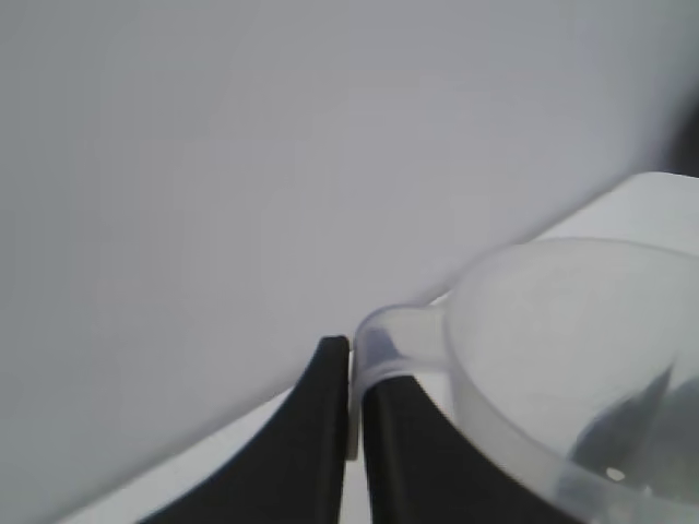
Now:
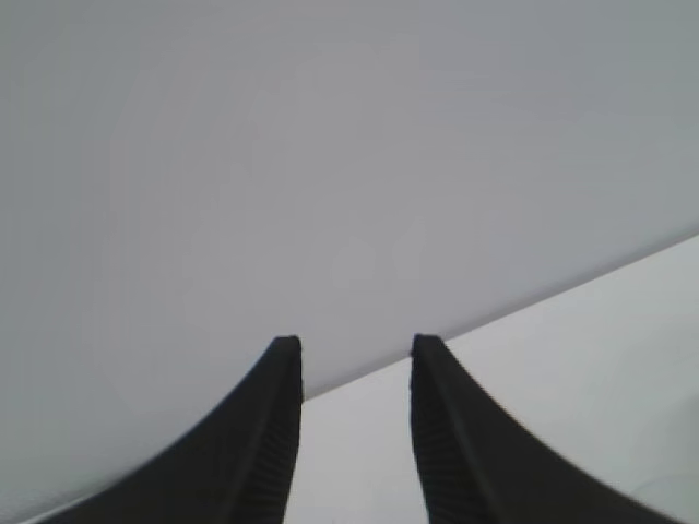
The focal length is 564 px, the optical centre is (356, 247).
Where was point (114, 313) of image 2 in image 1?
out of view
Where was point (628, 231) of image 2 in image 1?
[380, 291]
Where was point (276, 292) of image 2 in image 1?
out of view
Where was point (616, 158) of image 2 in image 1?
[359, 211]
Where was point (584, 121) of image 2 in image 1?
[316, 168]
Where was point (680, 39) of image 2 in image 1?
[422, 77]
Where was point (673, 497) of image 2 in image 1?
out of view
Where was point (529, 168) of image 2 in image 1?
[247, 226]
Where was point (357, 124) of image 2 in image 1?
out of view
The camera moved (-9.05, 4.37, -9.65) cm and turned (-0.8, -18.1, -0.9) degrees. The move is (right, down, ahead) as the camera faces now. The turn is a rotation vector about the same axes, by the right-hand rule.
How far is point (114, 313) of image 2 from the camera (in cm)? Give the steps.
Same point in image 1: out of view, so can't triangulate
Depth by eye ≈ 36.7 cm
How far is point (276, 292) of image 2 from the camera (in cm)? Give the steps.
Same point in image 1: out of view, so can't triangulate
Depth by eye ≈ 40.2 cm
